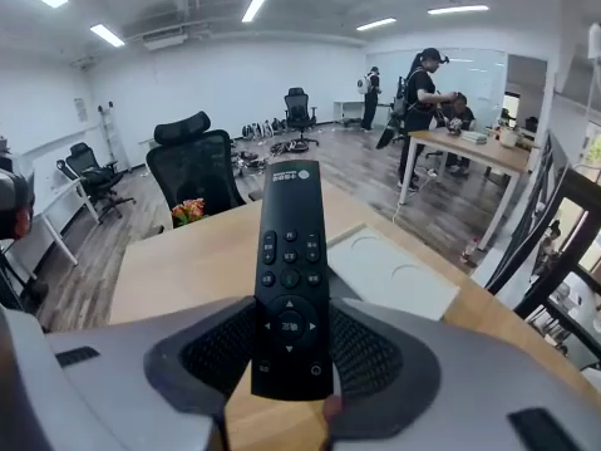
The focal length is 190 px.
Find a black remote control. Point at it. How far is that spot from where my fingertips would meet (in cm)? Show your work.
Where the fingertips would meet: pixel (283, 297), depth: about 10.7 cm
Black remote control: pixel (291, 364), depth: about 8.5 cm
Forward = object depth - fingertip depth = 8.5 - 10.7 = -2.2 cm
Right of the fingertips: about 0.5 cm
Down from the fingertips: about 3.1 cm
Distance = sqrt(forward^2 + right^2 + down^2) = sqrt((-2.2)^2 + 0.5^2 + 3.1^2) = 3.8 cm
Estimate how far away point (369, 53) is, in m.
4.55
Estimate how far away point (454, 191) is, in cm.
199.9
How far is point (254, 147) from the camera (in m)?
4.18
